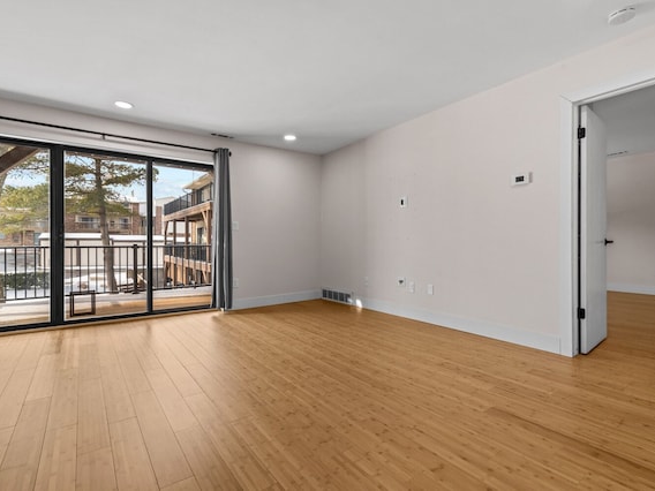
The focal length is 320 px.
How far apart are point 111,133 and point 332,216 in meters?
3.25

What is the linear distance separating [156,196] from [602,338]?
210 inches

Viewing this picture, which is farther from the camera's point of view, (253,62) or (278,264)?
(278,264)

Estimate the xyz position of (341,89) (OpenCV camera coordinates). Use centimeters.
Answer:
(14, -157, 325)

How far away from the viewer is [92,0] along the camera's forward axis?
201 centimetres

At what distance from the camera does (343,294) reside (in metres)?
5.20

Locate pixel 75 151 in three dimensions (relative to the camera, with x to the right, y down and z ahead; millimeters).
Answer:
(-2999, -1118, 3791)

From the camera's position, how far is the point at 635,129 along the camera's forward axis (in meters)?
4.41

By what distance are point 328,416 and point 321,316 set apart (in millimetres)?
2455

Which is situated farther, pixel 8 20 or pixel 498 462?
pixel 8 20

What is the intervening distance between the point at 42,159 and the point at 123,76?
1697 mm

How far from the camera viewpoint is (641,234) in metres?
5.78

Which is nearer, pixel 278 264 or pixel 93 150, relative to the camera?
pixel 93 150

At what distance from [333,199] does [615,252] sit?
5.29 meters

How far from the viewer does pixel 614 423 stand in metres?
1.78

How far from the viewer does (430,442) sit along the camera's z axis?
1.62 m

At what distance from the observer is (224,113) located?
381 centimetres

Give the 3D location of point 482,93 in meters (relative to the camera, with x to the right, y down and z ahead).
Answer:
(1.59, -1.56, 3.36)

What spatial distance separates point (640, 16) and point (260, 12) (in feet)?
8.50

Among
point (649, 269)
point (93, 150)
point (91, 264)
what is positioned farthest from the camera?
point (649, 269)

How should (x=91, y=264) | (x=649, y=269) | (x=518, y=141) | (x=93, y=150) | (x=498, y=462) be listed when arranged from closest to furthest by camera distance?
(x=498, y=462) < (x=518, y=141) < (x=93, y=150) < (x=91, y=264) < (x=649, y=269)

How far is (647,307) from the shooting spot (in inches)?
183

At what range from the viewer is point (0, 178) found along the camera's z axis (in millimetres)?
3514
